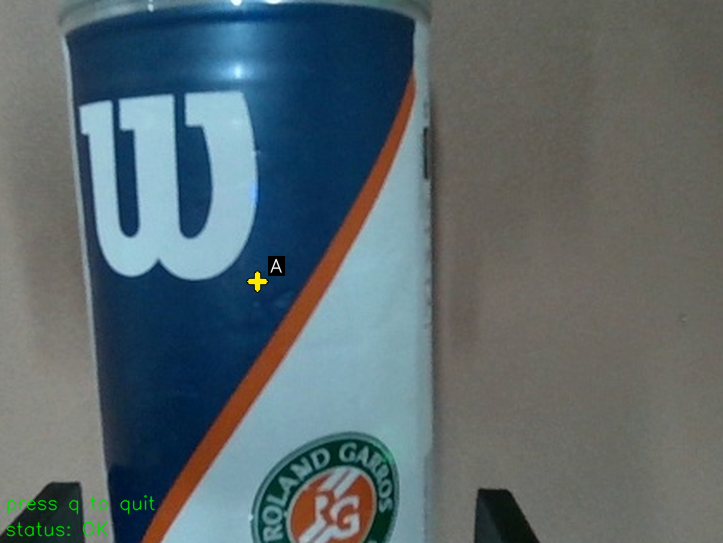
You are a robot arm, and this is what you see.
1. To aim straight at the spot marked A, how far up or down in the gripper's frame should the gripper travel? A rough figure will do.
Up by 7 centimeters
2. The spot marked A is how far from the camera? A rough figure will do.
11 centimeters
